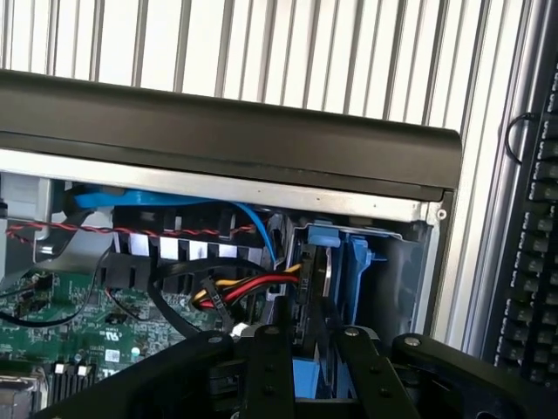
Question: Of pixel (93,113) and the disk located at (316,288), which sits deeper in the scene?
Answer: The disk located at (316,288).

Question: Depth to pixel (428,60), please.
Answer: Approx. 33.0 centimetres.

Question: distance from camera to pixel (557,150)?
Answer: Approx. 29.9 centimetres.

Question: Range to pixel (53,370)?
Answer: Approx. 30.4 centimetres.

Question: Which object lies further away from the lens, pixel (277,374) or pixel (261,331)?
Answer: Pixel (261,331).

